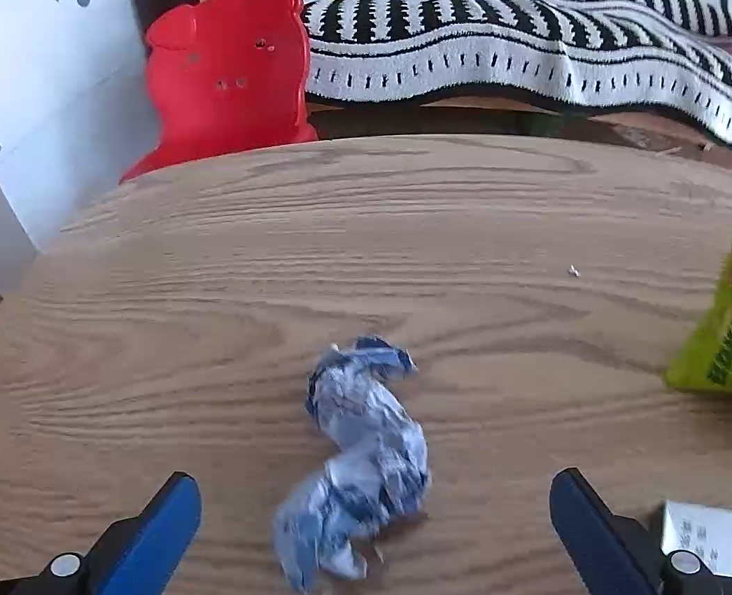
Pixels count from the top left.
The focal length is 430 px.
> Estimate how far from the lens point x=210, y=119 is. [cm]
72.1
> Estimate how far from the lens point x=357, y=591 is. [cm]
9.8
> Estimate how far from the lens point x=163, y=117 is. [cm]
71.5
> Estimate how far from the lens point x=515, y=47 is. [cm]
67.5
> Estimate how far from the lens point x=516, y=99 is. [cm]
74.0
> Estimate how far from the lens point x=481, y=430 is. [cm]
13.0
